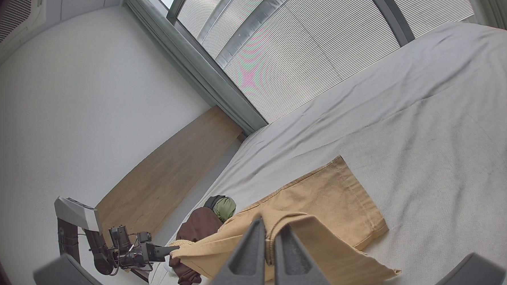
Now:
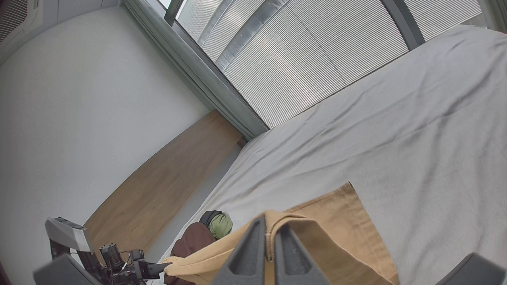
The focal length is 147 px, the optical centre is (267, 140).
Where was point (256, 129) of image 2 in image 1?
[256, 124]
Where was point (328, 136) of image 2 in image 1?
[322, 123]
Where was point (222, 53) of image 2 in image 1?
[221, 52]
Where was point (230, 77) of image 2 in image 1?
[230, 74]
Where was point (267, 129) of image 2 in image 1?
[266, 124]
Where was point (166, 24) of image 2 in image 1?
[169, 23]
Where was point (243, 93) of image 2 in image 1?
[243, 89]
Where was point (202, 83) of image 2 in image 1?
[204, 80]
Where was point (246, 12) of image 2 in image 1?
[244, 12]
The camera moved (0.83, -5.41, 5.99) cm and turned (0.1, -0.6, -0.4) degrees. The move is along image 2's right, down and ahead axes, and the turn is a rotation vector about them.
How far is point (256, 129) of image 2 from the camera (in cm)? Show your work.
Match in image 1: (256, 124)
Lens distortion: small
With the camera's turn undone = (256, 124) rotated by (-0.1, 0.6, 0.4) degrees = (258, 124)
Shift in y = 124 - 129 = -5 px, too small to triangulate
Depth by eye ≈ 137.1 cm
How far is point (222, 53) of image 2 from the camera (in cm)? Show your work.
Match in image 1: (221, 52)
Lens distortion: too large to triangulate
Depth by eye ≈ 115.4 cm
